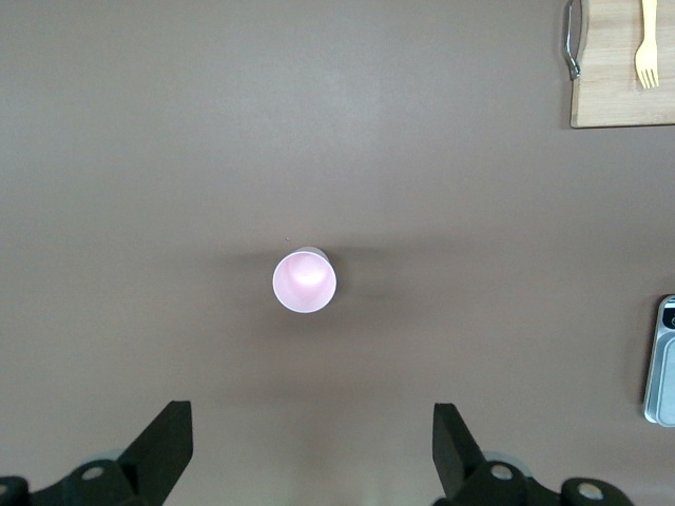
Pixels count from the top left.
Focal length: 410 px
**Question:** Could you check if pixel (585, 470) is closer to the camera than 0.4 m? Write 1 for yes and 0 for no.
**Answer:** 0

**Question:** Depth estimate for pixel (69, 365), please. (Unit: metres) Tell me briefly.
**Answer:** The camera is 0.599 m from pixel (69, 365).

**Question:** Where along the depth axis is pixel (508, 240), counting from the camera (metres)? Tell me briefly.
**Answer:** Approximately 0.564 m.

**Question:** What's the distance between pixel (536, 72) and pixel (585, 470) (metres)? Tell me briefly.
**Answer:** ~0.618 m

